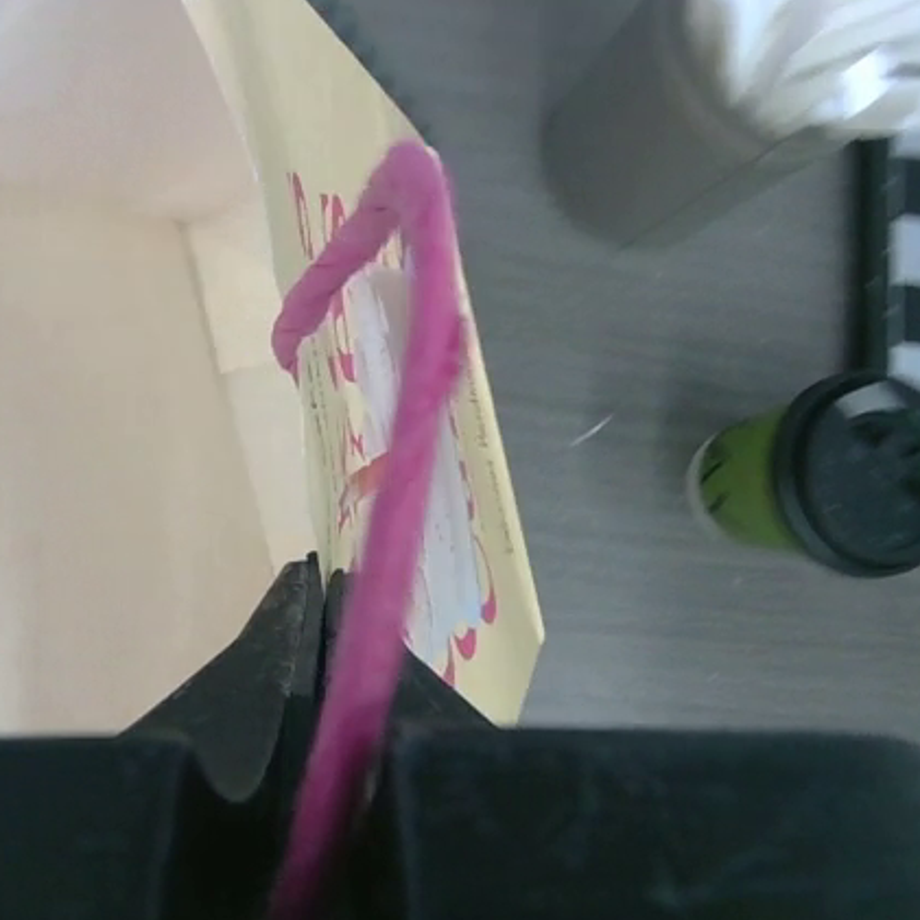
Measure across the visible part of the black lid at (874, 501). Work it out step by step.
Physical span ≈ 8.5 cm
Edge pixels: (874, 374), (874, 575)
Span in pixels = 575 - 374 = 201 px
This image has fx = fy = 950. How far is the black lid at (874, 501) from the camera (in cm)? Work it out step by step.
Distance from the camera = focal length × physical span / span in pixels = 950 × 8.5 / 201 = 40.2 cm
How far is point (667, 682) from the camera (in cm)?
50.1
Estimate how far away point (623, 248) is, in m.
0.513
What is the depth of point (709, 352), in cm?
51.7
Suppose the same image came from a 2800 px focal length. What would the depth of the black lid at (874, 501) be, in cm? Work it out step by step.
Distance from the camera = focal length × physical span / span in pixels = 2800 × 8.5 / 201 = 118.4 cm
